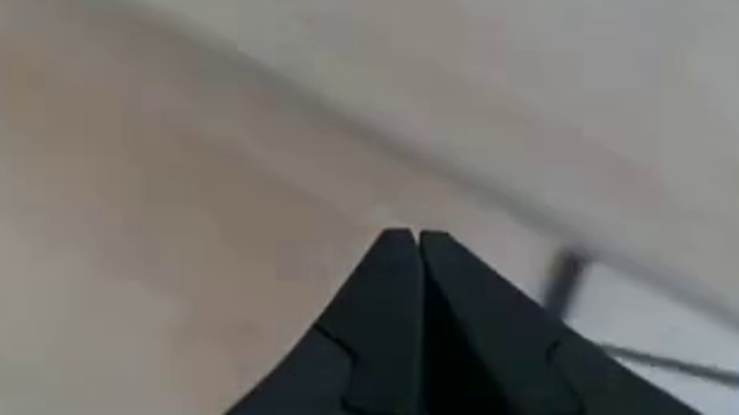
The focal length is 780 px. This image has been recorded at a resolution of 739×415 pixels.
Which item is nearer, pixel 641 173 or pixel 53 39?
pixel 53 39

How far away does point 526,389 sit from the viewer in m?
0.067

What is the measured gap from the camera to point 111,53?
0.251 meters

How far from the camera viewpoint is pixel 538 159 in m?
0.290

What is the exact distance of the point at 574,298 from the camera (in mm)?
291

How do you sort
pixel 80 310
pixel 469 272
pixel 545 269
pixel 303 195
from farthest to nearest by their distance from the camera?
1. pixel 545 269
2. pixel 303 195
3. pixel 80 310
4. pixel 469 272

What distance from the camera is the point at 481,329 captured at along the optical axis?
0.078m

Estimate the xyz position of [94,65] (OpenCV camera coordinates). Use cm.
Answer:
(-9.0, -4.6, 25.0)

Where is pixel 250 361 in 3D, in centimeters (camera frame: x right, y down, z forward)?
(-3.9, 5.0, 26.0)

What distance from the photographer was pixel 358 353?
0.071 meters

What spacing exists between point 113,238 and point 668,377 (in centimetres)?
20.6

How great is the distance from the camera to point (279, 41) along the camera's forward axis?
0.873 ft

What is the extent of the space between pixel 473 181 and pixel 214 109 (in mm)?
95

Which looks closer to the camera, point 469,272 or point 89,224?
point 469,272

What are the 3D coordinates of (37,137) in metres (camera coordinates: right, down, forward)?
(-0.106, -0.022, 0.244)

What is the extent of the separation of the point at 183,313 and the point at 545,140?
144 mm

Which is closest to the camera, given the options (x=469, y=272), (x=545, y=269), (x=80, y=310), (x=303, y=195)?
(x=469, y=272)

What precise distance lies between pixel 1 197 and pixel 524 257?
0.178 metres

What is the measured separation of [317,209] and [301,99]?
0.126 ft

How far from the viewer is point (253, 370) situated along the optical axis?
0.853 feet

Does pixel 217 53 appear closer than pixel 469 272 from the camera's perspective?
No

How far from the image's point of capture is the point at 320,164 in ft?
0.881

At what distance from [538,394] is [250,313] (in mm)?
202
